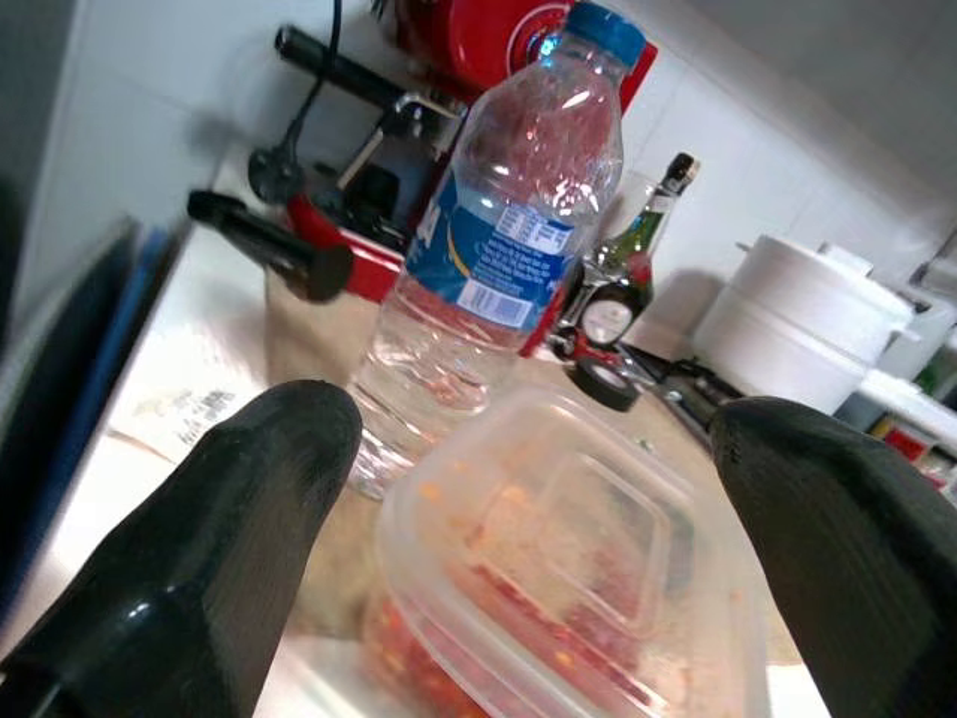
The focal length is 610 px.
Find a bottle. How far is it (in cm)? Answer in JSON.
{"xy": [533, 172], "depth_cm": 21.7}
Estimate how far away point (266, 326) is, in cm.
39.5
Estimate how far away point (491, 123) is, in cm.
22.4
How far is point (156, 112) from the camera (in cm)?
55.6
